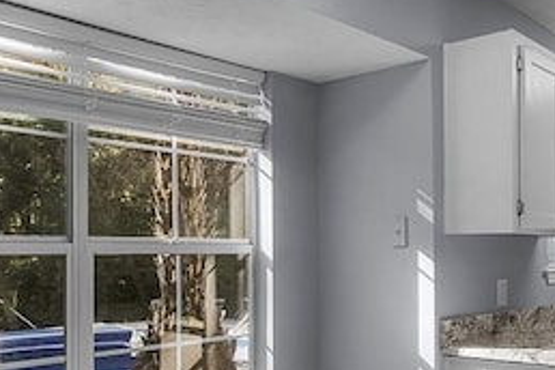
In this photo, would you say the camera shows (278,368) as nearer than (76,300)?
No

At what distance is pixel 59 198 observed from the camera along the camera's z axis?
2444 mm

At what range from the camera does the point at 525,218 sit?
2562mm

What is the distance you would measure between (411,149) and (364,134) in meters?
0.26

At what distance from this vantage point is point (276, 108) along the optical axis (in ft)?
9.77

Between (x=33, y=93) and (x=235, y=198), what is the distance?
2.93 ft

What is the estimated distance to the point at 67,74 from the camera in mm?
2442

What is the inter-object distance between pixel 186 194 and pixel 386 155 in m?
0.81

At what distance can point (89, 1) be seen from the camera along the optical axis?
2.25 metres

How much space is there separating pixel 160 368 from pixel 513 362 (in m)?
1.33

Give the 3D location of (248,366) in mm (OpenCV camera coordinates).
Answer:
(-118, 776, 2863)

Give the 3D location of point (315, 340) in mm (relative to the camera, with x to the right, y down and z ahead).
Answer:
(171, 703, 2991)

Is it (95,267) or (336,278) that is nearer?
(95,267)

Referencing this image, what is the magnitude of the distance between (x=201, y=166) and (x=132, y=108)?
401mm

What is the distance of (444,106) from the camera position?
2.75 metres

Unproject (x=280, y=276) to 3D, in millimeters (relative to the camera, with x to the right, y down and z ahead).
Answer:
(21, 396, 2907)

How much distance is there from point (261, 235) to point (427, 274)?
734 mm

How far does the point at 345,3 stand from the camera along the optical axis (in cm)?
240

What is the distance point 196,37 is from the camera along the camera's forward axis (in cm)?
256

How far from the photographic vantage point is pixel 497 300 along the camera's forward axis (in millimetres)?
2926
